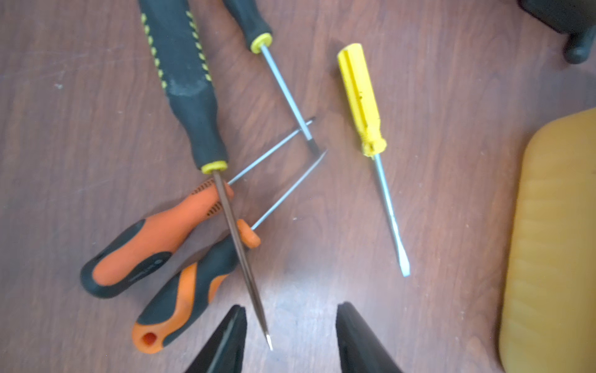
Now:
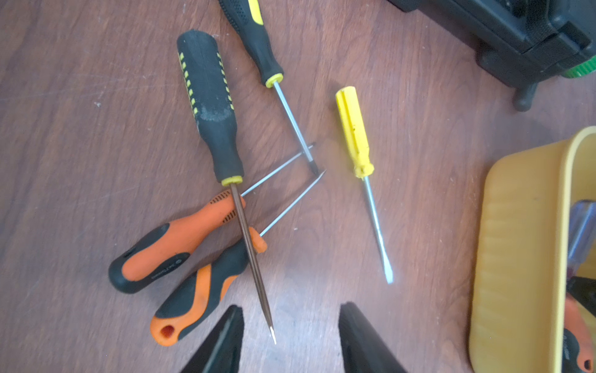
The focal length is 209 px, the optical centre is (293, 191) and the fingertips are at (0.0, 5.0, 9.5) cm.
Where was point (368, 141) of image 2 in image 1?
[379, 111]
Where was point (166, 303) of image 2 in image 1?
[148, 308]
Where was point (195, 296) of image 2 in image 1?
[178, 299]
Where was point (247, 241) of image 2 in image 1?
[235, 236]
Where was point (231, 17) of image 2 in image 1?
out of view
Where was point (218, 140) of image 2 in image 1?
[193, 118]
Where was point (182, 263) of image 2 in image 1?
[164, 263]
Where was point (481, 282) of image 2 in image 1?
[516, 272]
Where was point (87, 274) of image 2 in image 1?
[66, 276]
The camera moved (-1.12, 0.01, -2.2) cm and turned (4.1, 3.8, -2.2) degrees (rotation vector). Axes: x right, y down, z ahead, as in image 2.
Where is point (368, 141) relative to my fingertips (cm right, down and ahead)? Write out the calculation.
In image 1: (379, 111)
Lens distortion: small
Corrected for the turn = (379, 111) rotated by (-4.1, -3.8, 2.2) degrees = (364, 132)
Shift in y = 132 - 141 = -9 px, too small to triangulate
Depth ≈ 18.7 cm
Right of the camera ≈ 6.7 cm
Down from the camera ≈ -4.2 cm
From the fingertips = (right, down, depth) - fingertips = (6.7, -4.2, 18.7) - (0.0, 5.0, 9.5) = (6.7, -9.2, 9.2) cm
Between the fingers? no
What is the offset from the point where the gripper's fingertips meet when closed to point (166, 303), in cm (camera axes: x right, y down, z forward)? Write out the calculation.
In image 1: (148, 308)
Lens distortion: small
Corrected for the turn = (148, 308) rotated by (-4.1, -3.8, 2.2) degrees = (114, 329)
Shift in x = 114 - 166 = -52 px
Pixels from centre = 114 - 293 = -179 px
Depth = (focal length × move right - pixels from centre × move ahead) / shift = (209 × (-1.12) - (-179) × (-2.2)) / (-52) = (-234.08 - 393.8) / (-52) = -627.88 / (-52) = 12.1 cm
Right of the camera ≈ -7.4 cm
Down from the camera ≈ 6.1 cm
From the fingertips = (right, down, depth) - fingertips = (-7.4, 6.1, 12.1) - (0.0, 5.0, 9.5) = (-7.4, 1.1, 2.6) cm
Between the fingers? no
